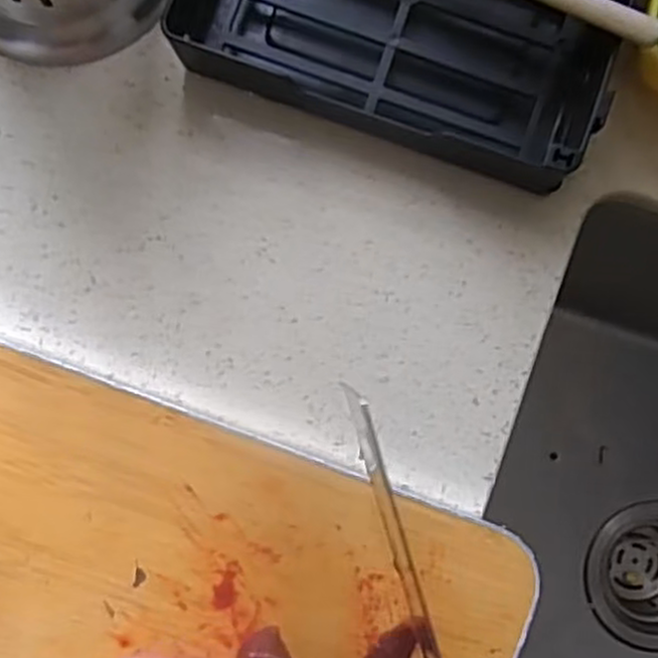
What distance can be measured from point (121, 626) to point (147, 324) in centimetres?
13.4

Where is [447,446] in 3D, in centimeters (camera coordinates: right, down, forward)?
(5.5, 5.5, 35.2)

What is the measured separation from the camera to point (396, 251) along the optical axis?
36.1 cm

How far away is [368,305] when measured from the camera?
359 millimetres

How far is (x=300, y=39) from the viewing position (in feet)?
1.20

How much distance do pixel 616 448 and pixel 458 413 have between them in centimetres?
26.3

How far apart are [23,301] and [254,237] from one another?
0.357 ft

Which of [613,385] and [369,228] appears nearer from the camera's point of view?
[369,228]

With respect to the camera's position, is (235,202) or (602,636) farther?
(602,636)

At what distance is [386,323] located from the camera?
1.176 feet

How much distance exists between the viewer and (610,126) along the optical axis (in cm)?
35.8

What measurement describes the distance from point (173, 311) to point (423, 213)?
12.4 centimetres

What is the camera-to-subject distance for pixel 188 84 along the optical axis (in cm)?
37.0

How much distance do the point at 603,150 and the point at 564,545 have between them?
0.32 meters

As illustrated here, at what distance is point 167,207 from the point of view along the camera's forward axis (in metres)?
0.36

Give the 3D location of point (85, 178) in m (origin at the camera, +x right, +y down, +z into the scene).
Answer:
(-0.111, -0.067, 0.366)

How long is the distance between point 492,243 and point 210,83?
0.493 feet

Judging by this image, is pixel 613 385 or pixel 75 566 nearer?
pixel 75 566

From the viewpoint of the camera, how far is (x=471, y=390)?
35.5 cm

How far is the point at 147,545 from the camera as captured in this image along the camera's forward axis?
1.109 feet

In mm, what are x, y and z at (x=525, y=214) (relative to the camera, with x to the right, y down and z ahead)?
(93, -52, 363)
